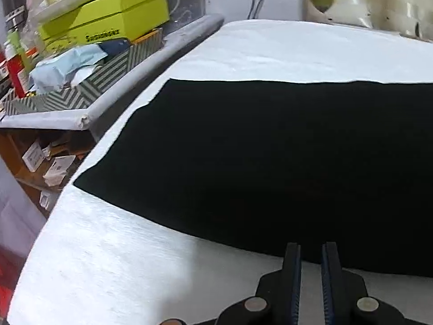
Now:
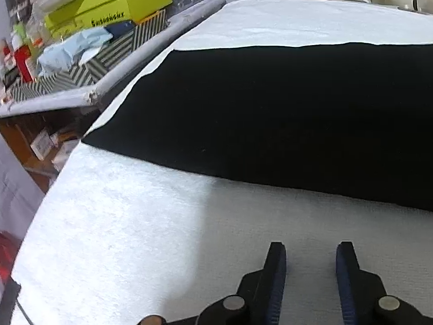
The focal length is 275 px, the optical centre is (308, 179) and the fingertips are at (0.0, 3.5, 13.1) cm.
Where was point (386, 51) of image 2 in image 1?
[394, 91]
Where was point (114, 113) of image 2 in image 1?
[107, 150]
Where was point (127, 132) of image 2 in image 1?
[121, 176]
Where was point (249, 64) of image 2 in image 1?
[250, 103]
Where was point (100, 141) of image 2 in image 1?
[91, 186]
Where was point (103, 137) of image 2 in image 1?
[95, 181]
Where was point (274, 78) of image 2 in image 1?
[279, 123]
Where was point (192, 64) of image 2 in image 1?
[190, 98]
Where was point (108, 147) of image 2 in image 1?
[101, 194]
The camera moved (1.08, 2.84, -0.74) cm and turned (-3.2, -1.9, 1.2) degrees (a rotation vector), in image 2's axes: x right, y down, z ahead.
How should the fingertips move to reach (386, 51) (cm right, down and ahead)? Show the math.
Same point in image 1: (394, 91)
Lens distortion: too large to triangulate
Estimated depth ≈ 25.4 cm
Right of the camera ≈ 8.0 cm
Down from the camera ≈ -13.2 cm
From the fingertips = (right, down, depth) - fingertips = (8.0, -13.2, 25.4) - (0.0, 3.5, 13.1) = (8.0, -16.7, 12.3) cm
Between the fingers? no
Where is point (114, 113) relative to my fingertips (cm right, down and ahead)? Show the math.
Same point in image 1: (107, 150)
Lens distortion: too large to triangulate
Estimated depth ≈ 20.5 cm
Right of the camera ≈ -18.2 cm
Down from the camera ≈ -6.2 cm
From the fingertips = (right, down, depth) - fingertips = (-18.2, -6.2, 20.5) - (0.0, 3.5, 13.1) = (-18.2, -9.7, 7.4) cm
Between the fingers? no
